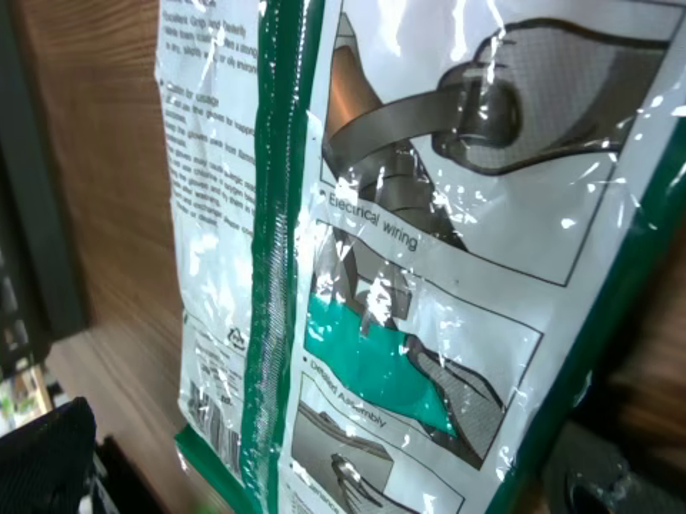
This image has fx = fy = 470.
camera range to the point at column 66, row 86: 24.9cm
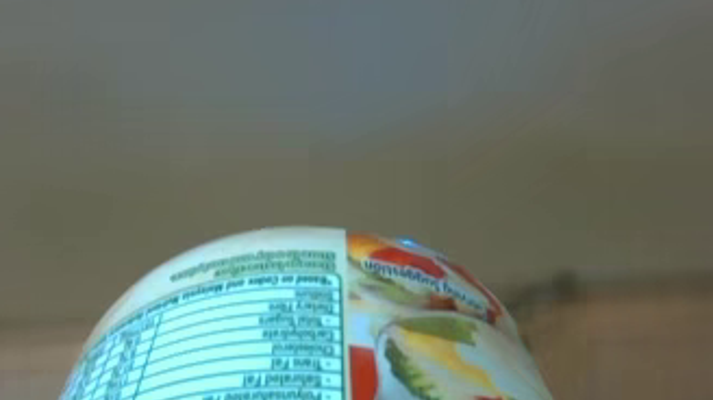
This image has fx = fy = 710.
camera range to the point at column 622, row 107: 27.1cm
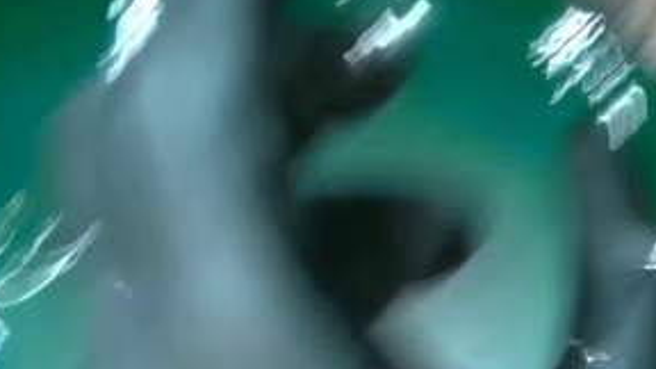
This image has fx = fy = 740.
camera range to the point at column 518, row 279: 11.6cm
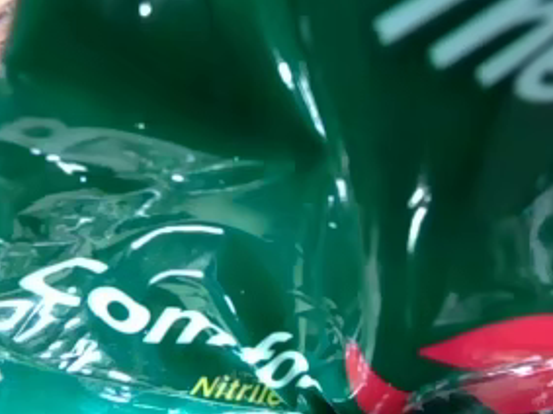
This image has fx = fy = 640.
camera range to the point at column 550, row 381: 9.5cm
